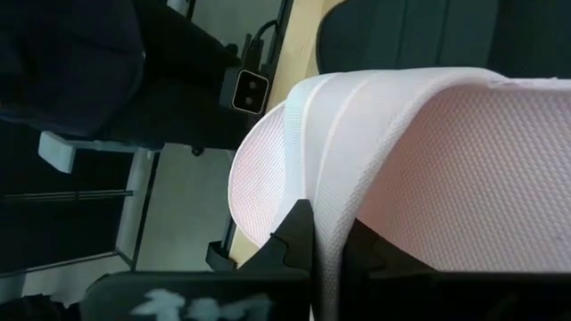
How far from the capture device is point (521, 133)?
95 mm

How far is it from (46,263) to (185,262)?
3.389ft

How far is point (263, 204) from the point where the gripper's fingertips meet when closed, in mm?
62

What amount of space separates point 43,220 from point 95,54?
75.59 inches

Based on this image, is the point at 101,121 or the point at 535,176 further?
the point at 101,121

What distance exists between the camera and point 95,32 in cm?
53.3

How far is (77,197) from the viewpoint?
2003 millimetres

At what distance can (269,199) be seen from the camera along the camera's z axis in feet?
0.541

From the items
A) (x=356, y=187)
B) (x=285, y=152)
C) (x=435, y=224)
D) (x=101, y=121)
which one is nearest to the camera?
(x=356, y=187)

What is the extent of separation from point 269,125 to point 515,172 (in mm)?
109

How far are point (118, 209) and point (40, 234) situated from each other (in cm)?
48.4

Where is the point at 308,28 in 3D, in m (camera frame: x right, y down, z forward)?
(0.024, -0.147, 0.317)

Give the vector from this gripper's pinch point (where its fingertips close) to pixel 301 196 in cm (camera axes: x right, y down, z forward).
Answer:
(-0.4, -0.4, 0.9)

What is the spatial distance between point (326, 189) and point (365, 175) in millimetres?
17

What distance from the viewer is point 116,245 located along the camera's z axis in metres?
2.313

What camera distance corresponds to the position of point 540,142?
0.094m

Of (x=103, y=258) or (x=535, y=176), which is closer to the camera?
(x=535, y=176)

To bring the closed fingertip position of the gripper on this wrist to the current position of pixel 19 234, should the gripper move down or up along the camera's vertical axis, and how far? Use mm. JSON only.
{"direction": "down", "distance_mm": 444}

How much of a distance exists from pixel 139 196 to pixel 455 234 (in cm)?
244.4

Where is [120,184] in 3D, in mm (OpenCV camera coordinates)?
(-1274, 171, 2208)

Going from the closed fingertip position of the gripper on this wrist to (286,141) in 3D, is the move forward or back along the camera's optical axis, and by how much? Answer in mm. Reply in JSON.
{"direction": "forward", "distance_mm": 35}

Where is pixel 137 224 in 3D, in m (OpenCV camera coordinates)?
(-1.147, 0.482, 2.217)

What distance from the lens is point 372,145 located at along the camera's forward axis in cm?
7.3

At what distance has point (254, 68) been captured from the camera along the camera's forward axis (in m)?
0.324

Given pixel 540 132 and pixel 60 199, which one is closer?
pixel 540 132

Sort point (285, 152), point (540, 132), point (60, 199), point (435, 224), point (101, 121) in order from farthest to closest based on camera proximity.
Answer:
point (60, 199)
point (101, 121)
point (285, 152)
point (435, 224)
point (540, 132)

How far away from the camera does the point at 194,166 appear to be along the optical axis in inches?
71.84
